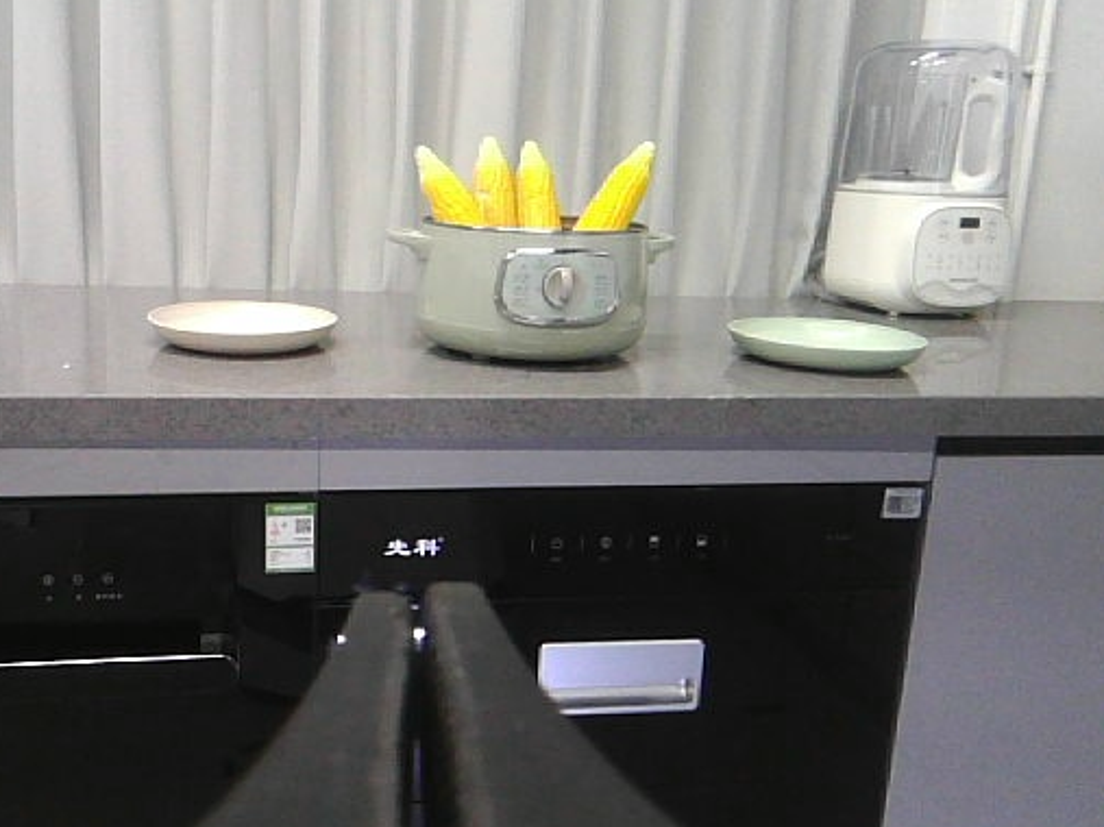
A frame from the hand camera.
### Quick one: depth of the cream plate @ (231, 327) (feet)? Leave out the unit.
3.7

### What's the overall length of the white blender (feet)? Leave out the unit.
1.2

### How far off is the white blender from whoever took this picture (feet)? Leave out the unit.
4.7

